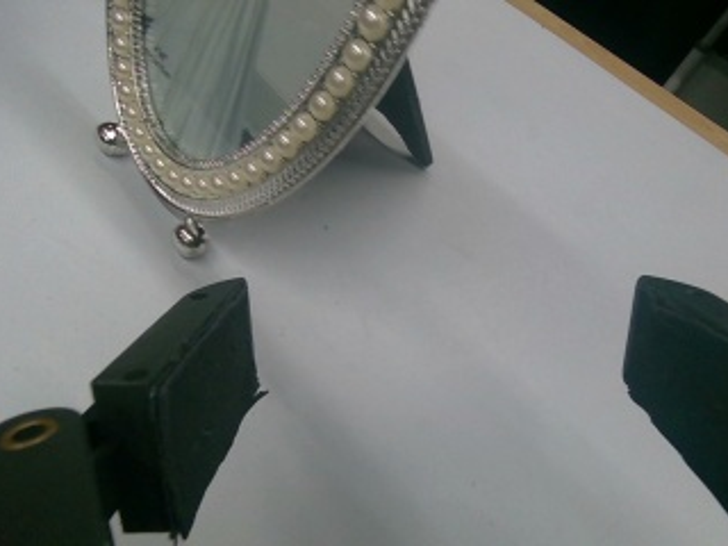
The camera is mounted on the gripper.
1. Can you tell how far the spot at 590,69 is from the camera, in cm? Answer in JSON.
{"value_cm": 36.1}
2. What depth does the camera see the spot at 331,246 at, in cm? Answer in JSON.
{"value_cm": 19.4}
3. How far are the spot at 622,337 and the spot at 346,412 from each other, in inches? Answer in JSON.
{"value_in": 5.0}
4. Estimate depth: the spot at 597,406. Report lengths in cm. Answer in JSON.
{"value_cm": 18.1}
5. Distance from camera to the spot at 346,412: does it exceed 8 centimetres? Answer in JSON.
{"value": true}
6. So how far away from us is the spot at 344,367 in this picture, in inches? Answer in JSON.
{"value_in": 6.5}
